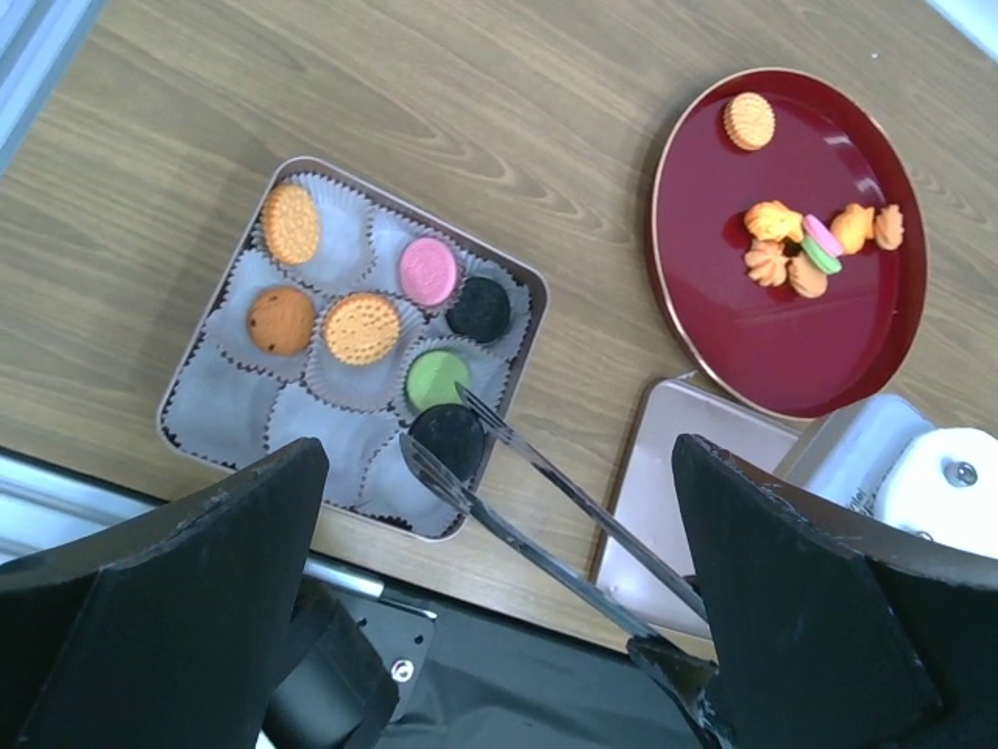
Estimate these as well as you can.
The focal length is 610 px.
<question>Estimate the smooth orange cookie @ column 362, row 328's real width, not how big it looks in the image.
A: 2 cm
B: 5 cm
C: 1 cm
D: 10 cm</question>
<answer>B</answer>
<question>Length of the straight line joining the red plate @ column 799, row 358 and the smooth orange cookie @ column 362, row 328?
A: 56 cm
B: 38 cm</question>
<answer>B</answer>
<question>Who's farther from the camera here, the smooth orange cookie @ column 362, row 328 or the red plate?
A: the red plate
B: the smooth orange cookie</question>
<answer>A</answer>
